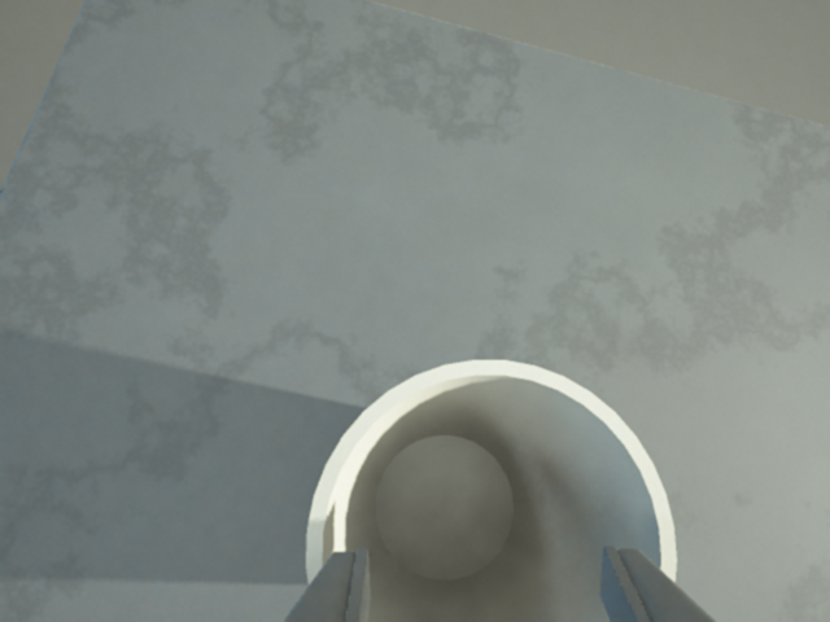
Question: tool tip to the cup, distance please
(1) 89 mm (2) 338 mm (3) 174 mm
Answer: (1)

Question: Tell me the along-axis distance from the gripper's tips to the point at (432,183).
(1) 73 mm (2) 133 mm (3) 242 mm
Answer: (2)

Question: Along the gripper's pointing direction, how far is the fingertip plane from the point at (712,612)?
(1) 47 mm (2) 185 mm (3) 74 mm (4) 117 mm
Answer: (3)

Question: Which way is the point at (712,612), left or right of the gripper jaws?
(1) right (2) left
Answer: (1)

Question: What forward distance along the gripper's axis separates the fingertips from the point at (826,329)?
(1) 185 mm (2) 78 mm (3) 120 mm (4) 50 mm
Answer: (3)

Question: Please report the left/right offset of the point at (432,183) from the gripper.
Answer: left 7 mm

